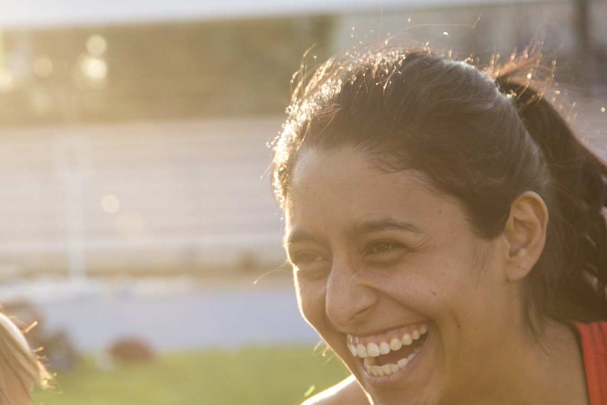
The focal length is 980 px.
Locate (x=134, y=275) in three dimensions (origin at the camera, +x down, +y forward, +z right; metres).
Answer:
(1.22, 16.25, -2.84)

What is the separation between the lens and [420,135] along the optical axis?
2003mm

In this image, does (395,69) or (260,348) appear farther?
(260,348)

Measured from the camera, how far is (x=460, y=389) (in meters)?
2.10

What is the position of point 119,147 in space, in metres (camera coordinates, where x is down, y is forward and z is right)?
(-0.94, 16.64, -3.16)

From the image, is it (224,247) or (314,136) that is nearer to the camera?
(314,136)

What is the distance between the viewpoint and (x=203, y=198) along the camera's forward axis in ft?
53.8

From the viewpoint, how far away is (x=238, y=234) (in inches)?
640

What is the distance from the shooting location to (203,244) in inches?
640

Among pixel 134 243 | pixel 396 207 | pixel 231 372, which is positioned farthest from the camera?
pixel 134 243

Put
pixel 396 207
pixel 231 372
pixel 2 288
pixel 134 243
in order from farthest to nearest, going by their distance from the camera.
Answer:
pixel 134 243, pixel 2 288, pixel 231 372, pixel 396 207

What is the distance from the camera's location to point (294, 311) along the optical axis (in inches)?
447

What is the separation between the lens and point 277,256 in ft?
53.8

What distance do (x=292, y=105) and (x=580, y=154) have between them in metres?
0.69

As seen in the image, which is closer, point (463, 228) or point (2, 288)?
point (463, 228)

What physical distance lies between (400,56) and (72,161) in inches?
590

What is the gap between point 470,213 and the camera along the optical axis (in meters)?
2.01

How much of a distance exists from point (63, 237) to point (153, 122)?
8.25ft

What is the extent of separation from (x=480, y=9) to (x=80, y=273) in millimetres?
7915

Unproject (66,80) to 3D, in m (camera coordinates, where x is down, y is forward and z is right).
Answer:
(-2.26, 17.91, -4.38)

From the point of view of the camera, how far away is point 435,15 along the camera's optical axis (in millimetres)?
17076

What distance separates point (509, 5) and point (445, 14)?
3.81 ft

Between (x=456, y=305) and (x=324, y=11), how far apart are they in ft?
48.8
